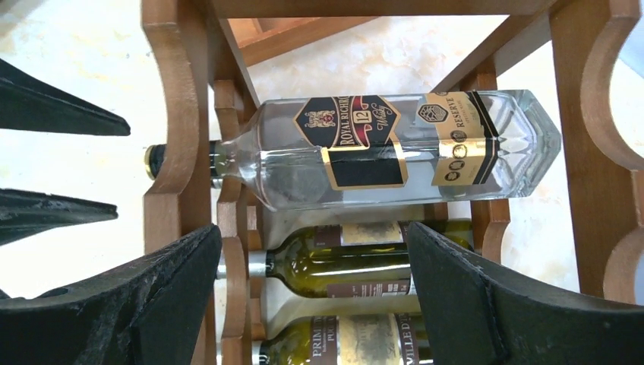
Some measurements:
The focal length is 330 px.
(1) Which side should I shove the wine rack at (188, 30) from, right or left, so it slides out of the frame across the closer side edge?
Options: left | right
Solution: right
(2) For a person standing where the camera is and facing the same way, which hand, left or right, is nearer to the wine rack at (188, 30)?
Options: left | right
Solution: left
